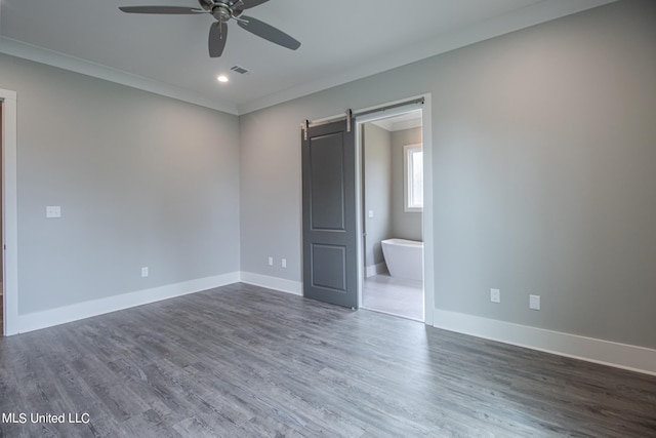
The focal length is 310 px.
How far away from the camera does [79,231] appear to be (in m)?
3.45

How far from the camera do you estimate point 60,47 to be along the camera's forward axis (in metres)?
3.10

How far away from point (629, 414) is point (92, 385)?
11.1ft

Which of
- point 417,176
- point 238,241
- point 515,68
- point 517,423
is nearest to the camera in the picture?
point 517,423

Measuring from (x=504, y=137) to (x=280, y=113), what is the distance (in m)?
2.98

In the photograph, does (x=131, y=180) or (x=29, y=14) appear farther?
(x=131, y=180)

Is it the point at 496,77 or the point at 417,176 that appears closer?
the point at 496,77

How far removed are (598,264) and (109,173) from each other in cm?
496

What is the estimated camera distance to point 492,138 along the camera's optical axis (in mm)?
2783

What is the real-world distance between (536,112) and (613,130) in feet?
1.74

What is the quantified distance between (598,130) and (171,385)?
12.0 feet

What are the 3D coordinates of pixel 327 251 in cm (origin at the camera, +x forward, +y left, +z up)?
(395, 1, -42)

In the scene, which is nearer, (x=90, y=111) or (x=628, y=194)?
(x=628, y=194)

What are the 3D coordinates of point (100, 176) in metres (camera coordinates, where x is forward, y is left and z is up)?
(3.62, 2.67, 0.49)

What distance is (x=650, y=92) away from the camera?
7.14ft

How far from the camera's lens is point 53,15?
2.58m

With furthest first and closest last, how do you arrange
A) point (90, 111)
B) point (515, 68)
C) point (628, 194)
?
1. point (90, 111)
2. point (515, 68)
3. point (628, 194)

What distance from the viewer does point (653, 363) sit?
2186mm

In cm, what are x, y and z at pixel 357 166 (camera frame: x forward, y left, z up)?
(370, -35, 63)

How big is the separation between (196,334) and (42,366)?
1120 millimetres

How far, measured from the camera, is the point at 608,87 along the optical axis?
2.31m

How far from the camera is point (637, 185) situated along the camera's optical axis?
223 centimetres

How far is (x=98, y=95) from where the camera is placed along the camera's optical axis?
3572 mm
